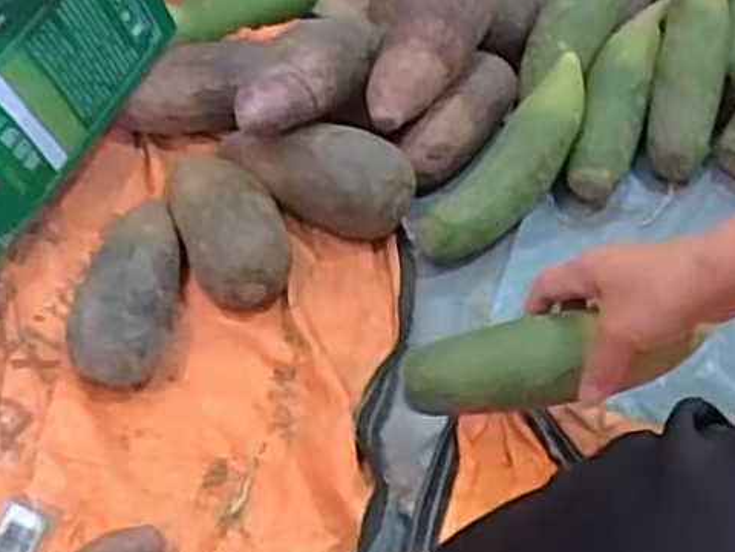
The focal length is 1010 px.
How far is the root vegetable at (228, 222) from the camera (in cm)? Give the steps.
Opposite edges: (203, 153), (259, 309)
Real size ≈ 12.4 cm
Size in pixels = √((259 − 203)² + (309 − 153)²) = 166 px
Distance from the camera = focal length × real size / size in pixels = 1010 × 12.4 / 166 = 75.4 cm
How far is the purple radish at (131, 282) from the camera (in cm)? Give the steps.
Opposite edges: (162, 198), (100, 385)
Real size ≈ 14.1 cm
Size in pixels = √((162 − 100)² + (385 − 198)²) = 197 px
Distance from the camera = focal length × real size / size in pixels = 1010 × 14.1 / 197 = 72.3 cm
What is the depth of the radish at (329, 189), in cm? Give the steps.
Opposite edges: (230, 133), (405, 215)
Real size ≈ 14.9 cm
Size in pixels = √((405 − 230)² + (215 − 133)²) = 193 px
Distance from the camera = focal length × real size / size in pixels = 1010 × 14.9 / 193 = 78.0 cm
